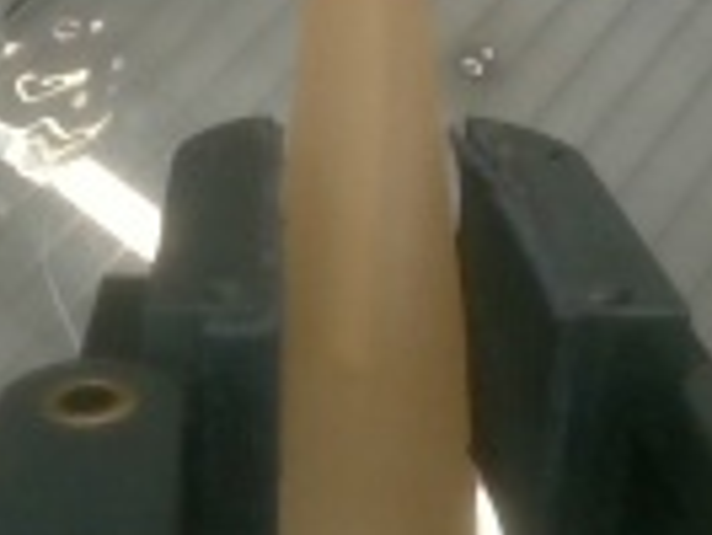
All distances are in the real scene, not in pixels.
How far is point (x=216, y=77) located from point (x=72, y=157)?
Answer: Around 31 mm
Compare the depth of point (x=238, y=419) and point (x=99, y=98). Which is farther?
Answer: Point (x=99, y=98)
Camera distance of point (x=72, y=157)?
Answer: Around 210 mm
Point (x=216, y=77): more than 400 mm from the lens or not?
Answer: No
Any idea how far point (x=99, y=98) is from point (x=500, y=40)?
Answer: Around 78 mm
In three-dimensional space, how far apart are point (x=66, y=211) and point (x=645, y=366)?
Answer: Around 150 mm
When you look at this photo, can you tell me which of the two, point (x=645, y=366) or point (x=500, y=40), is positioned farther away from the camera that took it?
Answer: Point (x=500, y=40)
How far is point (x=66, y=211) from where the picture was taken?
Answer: Around 206 mm
